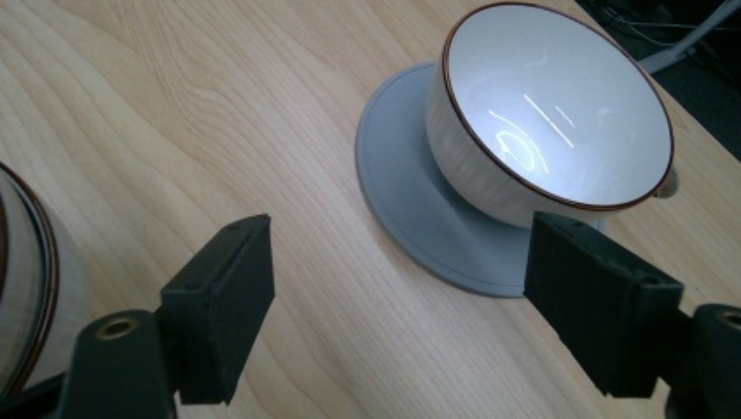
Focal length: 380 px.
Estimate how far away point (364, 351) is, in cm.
17.2
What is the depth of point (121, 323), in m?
0.062
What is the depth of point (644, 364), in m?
0.068
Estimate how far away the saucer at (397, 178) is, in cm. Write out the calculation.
Real span ≈ 13.4 cm
Edge pixels: (376, 94), (494, 296)
Apparent span = √((494 - 376)² + (296 - 94)²) = 234 px
Depth = focal length · real span / apparent span = 380 · 13.4 / 234 = 21.8 cm
